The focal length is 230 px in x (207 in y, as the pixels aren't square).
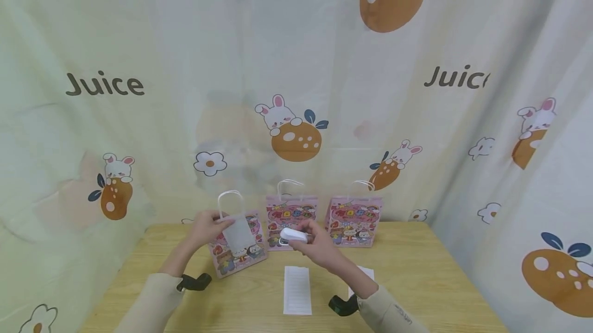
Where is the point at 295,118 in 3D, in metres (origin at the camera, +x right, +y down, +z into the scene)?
(0.021, -0.134, 0.566)

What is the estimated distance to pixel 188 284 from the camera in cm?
45.9

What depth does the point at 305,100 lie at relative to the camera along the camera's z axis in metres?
0.536

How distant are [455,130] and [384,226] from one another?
432 millimetres

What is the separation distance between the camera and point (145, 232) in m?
0.785

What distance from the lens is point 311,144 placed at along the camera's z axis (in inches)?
23.99

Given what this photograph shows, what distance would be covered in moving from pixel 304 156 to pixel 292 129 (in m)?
0.098

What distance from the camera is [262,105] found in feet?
1.782

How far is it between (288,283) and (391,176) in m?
0.487

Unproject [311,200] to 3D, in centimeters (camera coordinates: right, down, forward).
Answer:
(7.1, 10.8, 64.7)

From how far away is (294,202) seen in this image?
641 millimetres

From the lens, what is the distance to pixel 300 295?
0.603 metres

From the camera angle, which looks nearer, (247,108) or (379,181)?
(247,108)

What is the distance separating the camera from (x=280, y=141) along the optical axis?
1.984 ft

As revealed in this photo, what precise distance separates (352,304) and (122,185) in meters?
0.687

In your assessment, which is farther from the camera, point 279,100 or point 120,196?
point 120,196

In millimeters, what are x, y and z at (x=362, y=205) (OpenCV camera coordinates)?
(218, 124, 654)

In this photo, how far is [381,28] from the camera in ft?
1.549

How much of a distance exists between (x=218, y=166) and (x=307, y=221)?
1.046 ft

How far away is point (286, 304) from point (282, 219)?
23.7 cm

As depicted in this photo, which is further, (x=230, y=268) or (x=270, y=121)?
(x=230, y=268)

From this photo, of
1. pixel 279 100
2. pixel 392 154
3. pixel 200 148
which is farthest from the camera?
pixel 392 154

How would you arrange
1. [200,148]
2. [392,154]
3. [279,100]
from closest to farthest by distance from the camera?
1. [279,100]
2. [200,148]
3. [392,154]
